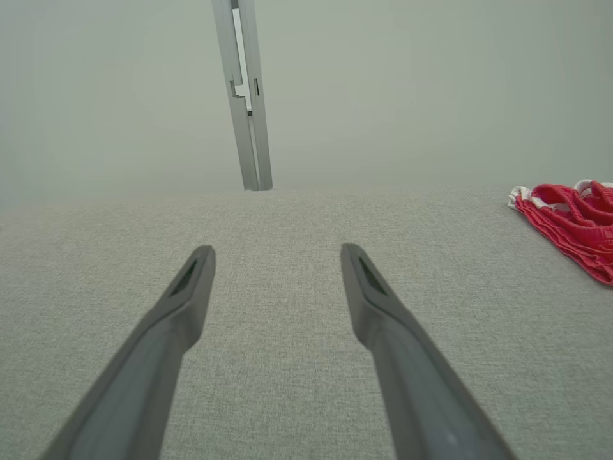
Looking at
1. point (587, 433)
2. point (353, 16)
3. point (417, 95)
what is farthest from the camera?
point (417, 95)

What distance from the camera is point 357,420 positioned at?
19.5cm

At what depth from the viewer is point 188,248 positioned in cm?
34.2

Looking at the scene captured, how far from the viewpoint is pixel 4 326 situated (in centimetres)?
25.1

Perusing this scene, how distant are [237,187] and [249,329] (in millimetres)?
609

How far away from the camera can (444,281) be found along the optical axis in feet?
0.954

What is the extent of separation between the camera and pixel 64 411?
195 millimetres

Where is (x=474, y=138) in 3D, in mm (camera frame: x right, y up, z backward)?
(362, 200, -731)

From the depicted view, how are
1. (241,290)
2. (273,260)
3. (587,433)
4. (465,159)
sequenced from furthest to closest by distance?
(465,159)
(273,260)
(241,290)
(587,433)

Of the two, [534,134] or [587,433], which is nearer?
[587,433]

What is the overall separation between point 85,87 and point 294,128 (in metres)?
0.509

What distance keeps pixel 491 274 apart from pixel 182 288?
29.1 cm

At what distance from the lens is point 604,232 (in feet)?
0.994

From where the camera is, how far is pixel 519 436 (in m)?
0.188

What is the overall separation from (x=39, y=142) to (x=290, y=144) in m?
0.680

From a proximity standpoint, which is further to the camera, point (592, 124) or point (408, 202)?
point (592, 124)

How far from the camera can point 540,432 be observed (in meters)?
0.190

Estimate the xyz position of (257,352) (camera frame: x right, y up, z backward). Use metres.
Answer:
(-0.037, -0.090, -0.230)

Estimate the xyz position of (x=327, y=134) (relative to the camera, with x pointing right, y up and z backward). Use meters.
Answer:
(0.046, 0.219, -0.734)

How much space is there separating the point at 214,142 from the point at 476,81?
0.577 m

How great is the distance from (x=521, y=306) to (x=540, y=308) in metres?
0.014

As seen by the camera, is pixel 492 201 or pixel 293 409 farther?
pixel 492 201

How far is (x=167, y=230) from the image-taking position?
1.246ft
